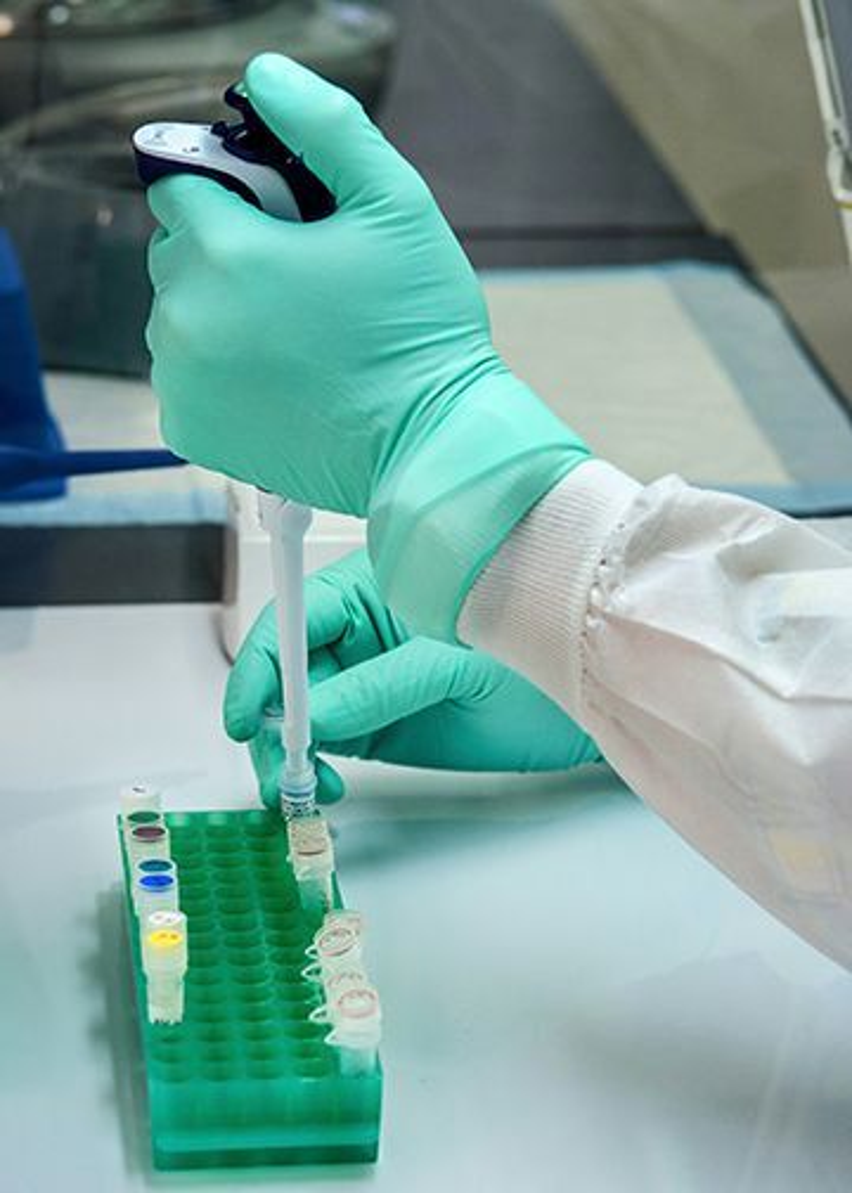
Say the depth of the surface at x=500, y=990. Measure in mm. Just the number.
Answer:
1038
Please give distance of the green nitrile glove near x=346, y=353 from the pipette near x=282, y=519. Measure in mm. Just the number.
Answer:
75
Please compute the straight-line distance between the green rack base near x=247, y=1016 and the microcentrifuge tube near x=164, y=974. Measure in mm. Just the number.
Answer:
29
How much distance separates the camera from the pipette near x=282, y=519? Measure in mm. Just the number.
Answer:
1017
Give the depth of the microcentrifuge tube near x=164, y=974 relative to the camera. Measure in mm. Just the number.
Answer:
966
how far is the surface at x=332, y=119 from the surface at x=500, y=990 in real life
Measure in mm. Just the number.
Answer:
287
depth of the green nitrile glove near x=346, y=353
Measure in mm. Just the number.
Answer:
964
